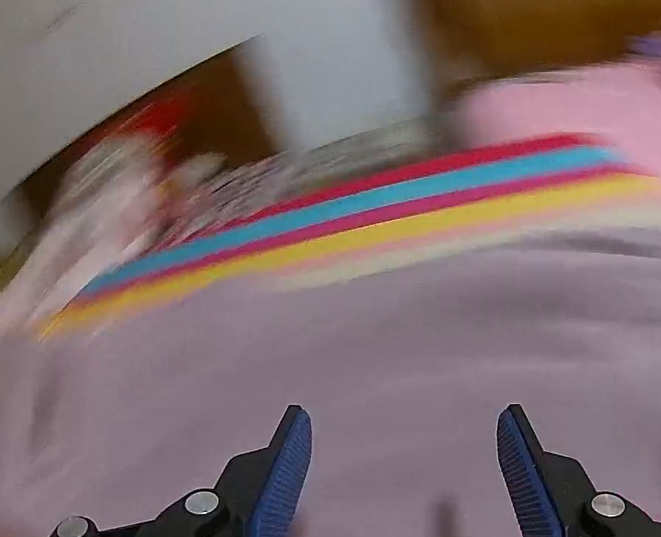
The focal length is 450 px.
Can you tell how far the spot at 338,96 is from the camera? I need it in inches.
62.7

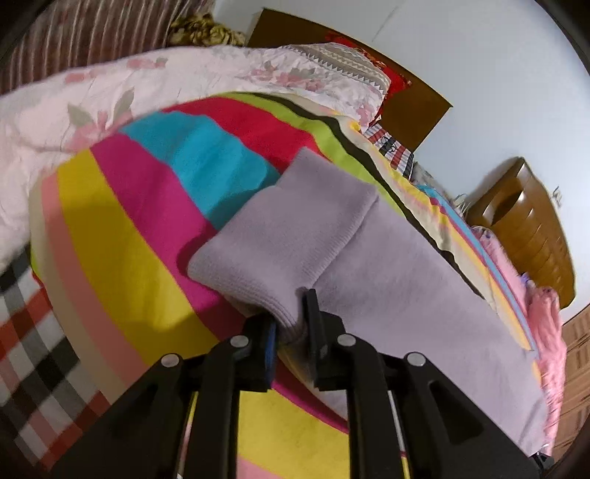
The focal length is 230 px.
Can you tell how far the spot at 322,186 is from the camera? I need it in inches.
6.6

